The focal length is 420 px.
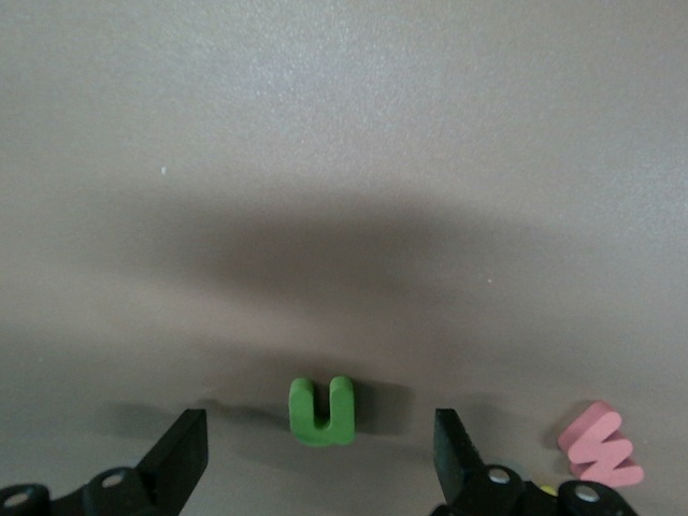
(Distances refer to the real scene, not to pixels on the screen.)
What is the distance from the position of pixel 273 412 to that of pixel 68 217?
0.098m

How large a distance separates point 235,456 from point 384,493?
0.062 meters

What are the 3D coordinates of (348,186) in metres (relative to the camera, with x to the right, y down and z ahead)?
(0.000, -0.025, 0.137)

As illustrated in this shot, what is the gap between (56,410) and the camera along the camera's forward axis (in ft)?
0.498

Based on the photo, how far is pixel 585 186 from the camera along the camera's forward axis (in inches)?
5.52

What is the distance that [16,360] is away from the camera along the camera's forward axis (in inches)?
5.76

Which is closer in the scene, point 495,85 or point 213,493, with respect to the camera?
point 495,85

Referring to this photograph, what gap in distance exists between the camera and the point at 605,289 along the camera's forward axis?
0.492 ft

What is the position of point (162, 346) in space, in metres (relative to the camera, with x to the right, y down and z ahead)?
(-0.066, 0.030, 0.148)

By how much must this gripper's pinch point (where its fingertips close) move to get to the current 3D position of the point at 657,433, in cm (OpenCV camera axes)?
(13.6, 0.7, 0.3)

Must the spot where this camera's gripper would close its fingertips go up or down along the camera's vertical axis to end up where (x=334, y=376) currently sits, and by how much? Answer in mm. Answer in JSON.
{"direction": "up", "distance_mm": 20}

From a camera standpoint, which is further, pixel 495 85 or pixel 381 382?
pixel 381 382

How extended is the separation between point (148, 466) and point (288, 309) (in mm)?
62

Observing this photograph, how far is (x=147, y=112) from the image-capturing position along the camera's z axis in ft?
0.420

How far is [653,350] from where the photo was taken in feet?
0.516

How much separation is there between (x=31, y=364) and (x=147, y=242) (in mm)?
64

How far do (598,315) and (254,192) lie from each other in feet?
0.430

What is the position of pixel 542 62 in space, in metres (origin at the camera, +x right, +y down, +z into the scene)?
(0.061, -0.063, 0.130)

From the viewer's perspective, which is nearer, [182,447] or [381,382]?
[182,447]

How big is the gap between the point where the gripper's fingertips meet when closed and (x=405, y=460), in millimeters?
37

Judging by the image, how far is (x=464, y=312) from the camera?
0.491 ft

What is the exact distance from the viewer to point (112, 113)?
12.8 cm

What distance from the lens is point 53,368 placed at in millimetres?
148

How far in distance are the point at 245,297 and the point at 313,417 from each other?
50mm

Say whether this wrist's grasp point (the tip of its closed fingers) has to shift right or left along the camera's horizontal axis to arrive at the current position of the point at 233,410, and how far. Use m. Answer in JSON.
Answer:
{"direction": "left", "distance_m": 0.032}
